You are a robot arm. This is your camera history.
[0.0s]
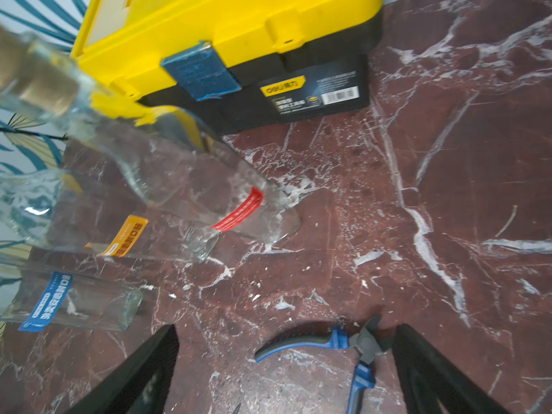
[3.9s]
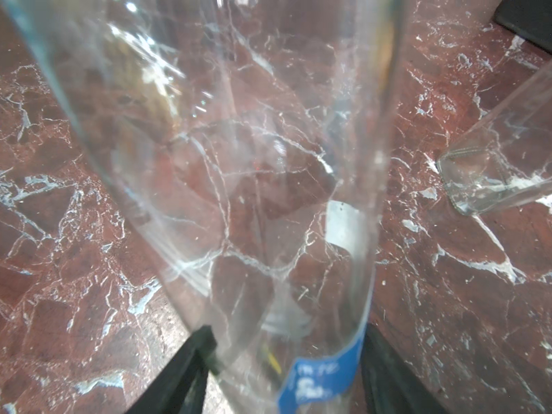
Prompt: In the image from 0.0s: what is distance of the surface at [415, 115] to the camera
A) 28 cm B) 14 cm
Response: A

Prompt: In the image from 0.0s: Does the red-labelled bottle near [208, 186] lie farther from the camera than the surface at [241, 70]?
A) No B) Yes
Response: A

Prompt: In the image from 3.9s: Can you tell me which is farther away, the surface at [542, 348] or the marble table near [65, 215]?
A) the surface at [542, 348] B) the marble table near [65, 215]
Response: B

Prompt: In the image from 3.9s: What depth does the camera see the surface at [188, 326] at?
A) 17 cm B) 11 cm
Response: A

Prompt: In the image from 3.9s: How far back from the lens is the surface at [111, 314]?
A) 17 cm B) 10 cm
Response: A

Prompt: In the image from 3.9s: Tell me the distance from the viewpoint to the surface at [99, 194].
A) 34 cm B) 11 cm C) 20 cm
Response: C

